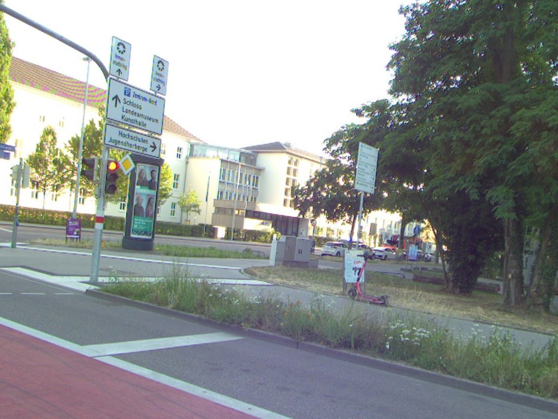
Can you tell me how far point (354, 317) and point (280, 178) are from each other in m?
71.0

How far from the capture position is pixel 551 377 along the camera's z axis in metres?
6.36

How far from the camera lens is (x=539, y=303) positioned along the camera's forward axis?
49.7 ft

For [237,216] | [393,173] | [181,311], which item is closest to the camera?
[181,311]

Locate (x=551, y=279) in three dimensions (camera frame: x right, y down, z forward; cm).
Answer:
(819, 204, 1501)

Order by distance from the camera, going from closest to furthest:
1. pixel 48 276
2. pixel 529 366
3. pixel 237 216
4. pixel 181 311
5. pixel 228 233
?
pixel 529 366 → pixel 181 311 → pixel 48 276 → pixel 228 233 → pixel 237 216

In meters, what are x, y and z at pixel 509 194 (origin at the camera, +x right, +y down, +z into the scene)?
(6.21, -0.37, 13.61)

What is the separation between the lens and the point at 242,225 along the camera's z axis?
64.6m

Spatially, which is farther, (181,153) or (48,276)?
(181,153)

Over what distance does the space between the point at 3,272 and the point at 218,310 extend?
7.03 metres

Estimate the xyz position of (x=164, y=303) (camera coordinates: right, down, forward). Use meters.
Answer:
(-2.30, 1.80, 9.96)

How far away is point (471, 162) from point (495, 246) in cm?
553

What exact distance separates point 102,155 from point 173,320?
42815mm

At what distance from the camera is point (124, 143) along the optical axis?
12803mm

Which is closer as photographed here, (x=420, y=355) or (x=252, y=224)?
(x=420, y=355)

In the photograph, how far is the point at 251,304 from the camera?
9.99 meters

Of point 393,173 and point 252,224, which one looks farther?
point 252,224

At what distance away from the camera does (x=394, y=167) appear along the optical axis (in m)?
19.8

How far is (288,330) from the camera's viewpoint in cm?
830

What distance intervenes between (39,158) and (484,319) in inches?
1695

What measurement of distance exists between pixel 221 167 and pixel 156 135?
61.7m

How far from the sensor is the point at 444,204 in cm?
2175

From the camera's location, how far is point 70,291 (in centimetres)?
1117
